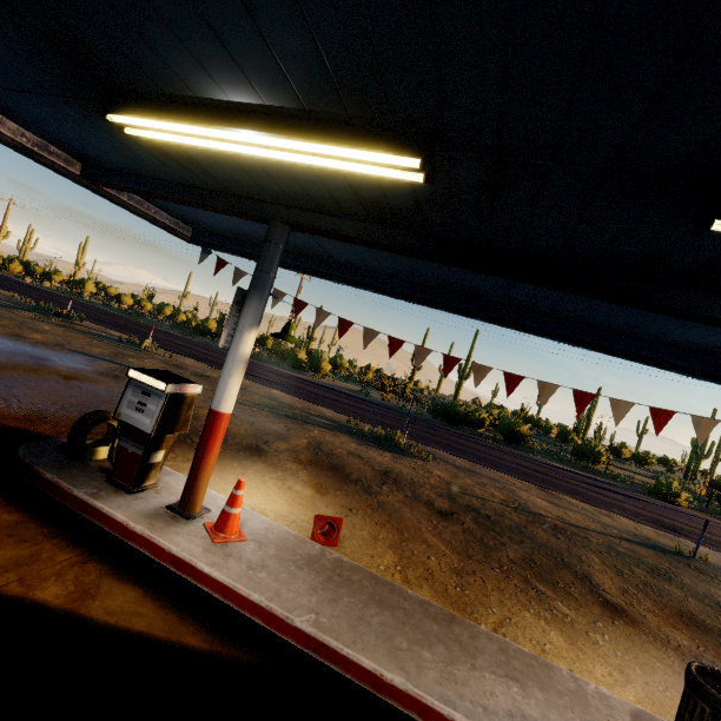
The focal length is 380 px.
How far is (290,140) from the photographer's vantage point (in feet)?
9.08

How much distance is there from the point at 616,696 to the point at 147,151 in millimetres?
7973

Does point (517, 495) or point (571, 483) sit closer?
point (517, 495)

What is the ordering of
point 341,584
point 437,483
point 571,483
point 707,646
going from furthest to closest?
point 571,483 > point 437,483 > point 707,646 > point 341,584

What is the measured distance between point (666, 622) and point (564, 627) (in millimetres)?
2448

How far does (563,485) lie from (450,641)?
12.7 metres

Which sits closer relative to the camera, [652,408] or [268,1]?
[268,1]

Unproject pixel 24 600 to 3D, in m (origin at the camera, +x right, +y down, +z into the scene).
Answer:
(-2.79, 1.99, 3.13)

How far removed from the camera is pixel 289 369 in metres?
28.9

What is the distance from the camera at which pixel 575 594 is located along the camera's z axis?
630 centimetres

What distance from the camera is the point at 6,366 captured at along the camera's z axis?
29.0 ft

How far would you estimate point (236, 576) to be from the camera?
394 centimetres

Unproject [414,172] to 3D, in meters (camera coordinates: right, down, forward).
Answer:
(0.38, -1.33, 2.66)

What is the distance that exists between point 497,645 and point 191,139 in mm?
5984

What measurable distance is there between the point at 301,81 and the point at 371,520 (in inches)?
252

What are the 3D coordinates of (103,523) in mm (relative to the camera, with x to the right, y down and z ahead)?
(-2967, 1881, 4343)

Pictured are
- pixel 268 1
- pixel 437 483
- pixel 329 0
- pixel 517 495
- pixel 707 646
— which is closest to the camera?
pixel 329 0

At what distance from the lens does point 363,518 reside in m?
6.71

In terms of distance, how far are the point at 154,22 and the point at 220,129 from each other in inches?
31.8

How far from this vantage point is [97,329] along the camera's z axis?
1870 centimetres

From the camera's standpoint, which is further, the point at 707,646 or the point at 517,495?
the point at 517,495

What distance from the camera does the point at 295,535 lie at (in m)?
5.14

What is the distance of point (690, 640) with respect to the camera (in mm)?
5992
